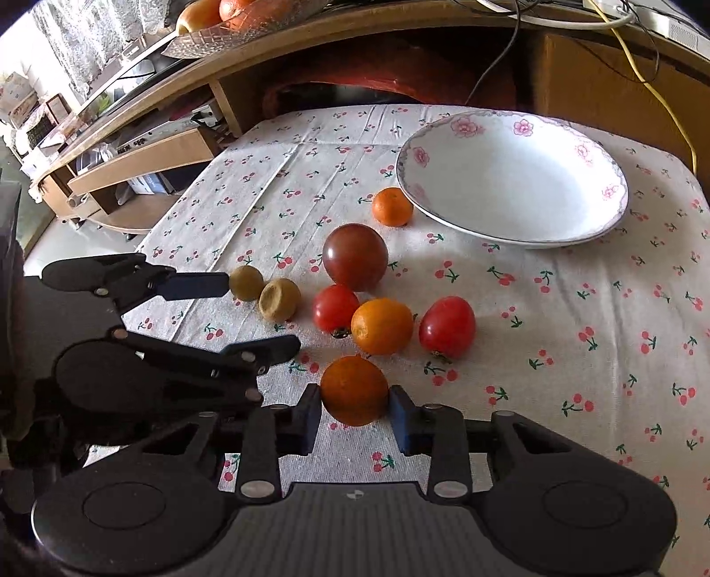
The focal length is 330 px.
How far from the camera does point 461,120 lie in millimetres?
257

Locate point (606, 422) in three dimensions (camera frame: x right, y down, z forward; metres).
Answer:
(0.132, 0.058, 0.129)

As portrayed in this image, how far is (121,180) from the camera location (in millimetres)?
516

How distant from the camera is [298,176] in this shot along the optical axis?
0.308 metres

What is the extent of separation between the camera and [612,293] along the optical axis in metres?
0.164

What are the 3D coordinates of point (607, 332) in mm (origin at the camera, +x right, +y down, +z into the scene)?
(149, 12, 153)

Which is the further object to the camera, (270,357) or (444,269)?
(444,269)

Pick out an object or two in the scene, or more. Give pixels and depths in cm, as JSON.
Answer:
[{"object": "empty white flowered bowl", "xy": [510, 178], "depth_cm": 23.2}]

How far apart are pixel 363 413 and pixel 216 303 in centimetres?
15.9

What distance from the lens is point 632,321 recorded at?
5.91 inches

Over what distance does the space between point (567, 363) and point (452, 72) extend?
38.9 centimetres

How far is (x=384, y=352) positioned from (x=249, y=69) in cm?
44.5

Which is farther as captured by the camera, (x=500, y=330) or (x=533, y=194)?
(x=533, y=194)

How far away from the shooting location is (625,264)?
0.559ft

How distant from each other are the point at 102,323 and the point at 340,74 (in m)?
0.405

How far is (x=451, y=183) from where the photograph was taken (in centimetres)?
24.2

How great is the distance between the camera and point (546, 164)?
229mm
